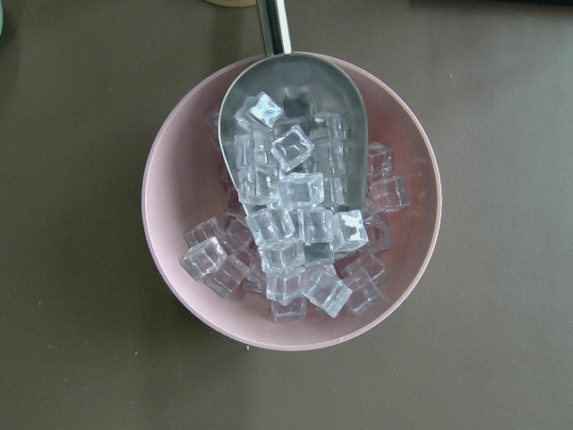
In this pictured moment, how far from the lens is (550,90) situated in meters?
0.373

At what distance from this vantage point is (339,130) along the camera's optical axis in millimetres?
283

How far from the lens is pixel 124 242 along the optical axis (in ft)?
1.210

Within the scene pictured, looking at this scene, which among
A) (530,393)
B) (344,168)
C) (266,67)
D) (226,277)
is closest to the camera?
(266,67)

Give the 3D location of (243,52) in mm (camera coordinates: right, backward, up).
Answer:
(-40, -380, 148)

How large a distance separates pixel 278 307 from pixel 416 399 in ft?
0.516

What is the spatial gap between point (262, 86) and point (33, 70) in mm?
247

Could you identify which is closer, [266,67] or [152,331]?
[266,67]

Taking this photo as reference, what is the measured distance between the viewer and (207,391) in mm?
359

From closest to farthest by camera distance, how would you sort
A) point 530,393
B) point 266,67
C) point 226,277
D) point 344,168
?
point 266,67 → point 344,168 → point 226,277 → point 530,393

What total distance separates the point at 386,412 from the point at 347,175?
0.215 metres

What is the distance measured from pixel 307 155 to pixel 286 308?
0.114 metres

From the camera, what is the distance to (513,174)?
1.208ft

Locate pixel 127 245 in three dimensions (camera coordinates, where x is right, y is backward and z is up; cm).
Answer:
(-14.2, -36.9, -2.8)

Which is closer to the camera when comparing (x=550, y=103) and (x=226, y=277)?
(x=226, y=277)

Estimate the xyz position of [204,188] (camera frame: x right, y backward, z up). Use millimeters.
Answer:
(-69, -342, 21)

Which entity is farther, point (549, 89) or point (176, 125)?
point (549, 89)

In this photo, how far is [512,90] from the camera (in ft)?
1.224

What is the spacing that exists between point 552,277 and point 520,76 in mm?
182

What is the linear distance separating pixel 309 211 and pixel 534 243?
0.225m

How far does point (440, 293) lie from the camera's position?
1.189 feet

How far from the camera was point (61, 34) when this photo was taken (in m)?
0.382

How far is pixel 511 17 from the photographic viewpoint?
1.238 feet
